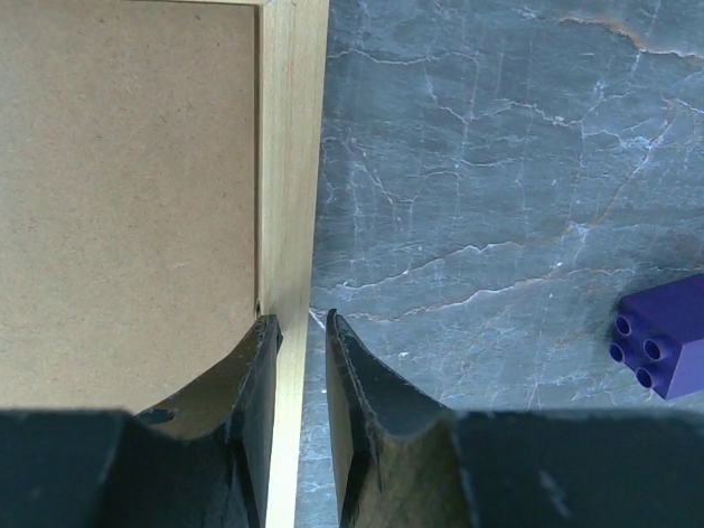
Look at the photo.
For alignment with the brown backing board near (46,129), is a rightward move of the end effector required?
No
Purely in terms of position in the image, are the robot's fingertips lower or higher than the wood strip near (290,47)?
Lower
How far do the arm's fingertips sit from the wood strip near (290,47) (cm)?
Approx. 7.8 centimetres
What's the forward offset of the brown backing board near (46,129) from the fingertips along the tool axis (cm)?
Approx. 2.4 centimetres
